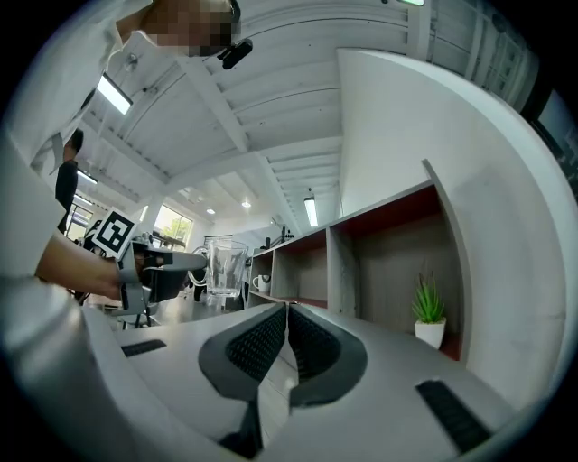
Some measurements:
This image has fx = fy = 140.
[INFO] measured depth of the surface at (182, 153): 1.77 metres.
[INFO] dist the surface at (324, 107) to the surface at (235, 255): 1.86 metres.
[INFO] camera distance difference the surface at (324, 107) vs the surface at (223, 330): 1.18 metres.
